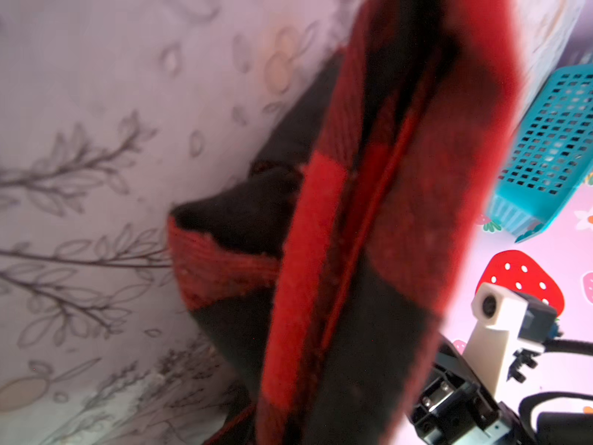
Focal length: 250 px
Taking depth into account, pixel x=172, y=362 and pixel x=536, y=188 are 50.5 centimetres apart.
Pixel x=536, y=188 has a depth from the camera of 37.3 centimetres.
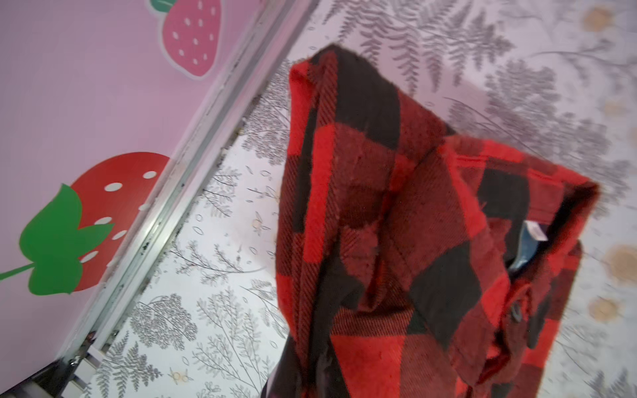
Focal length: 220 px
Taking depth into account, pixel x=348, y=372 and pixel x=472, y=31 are 24.2 centimetres apart.
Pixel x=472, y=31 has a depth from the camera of 17.9 centimetres.
